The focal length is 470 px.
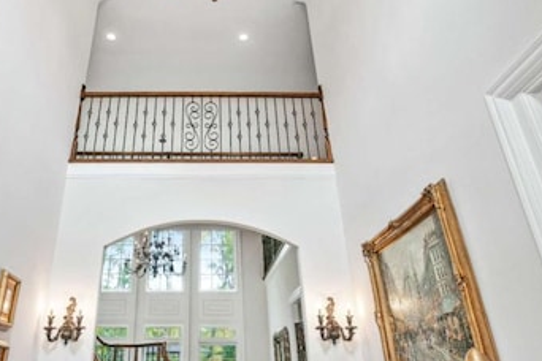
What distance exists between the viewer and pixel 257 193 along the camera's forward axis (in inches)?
200

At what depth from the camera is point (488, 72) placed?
2.49 metres

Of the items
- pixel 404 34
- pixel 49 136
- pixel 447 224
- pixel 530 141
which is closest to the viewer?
pixel 530 141

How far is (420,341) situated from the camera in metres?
3.37

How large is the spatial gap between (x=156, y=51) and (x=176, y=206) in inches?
125

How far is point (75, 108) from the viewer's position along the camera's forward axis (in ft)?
16.8

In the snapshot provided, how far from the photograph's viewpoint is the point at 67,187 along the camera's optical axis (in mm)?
4791

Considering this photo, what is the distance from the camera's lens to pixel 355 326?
4635 millimetres

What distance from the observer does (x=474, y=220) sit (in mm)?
2710

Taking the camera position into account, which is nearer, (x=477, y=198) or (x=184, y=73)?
(x=477, y=198)

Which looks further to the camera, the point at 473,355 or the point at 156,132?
the point at 156,132

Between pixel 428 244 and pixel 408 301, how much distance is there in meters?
0.57

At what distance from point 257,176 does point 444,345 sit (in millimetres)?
2579

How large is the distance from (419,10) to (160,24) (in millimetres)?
4454

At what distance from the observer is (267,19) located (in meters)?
6.72

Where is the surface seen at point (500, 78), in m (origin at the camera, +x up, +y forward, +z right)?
(0.50, 2.37, 1.07)

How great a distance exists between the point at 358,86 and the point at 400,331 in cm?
209

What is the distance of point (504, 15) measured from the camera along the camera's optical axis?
2345mm

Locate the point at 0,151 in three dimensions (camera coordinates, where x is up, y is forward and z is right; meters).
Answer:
(0.20, 3.09, -1.92)

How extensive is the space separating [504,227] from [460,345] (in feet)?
2.57

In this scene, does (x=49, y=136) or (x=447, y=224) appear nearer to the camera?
(x=447, y=224)

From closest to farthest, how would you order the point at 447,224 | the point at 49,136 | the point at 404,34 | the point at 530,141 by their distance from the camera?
the point at 530,141
the point at 447,224
the point at 404,34
the point at 49,136

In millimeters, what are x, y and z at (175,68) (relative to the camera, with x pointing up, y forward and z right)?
(1769, 7105, -1527)
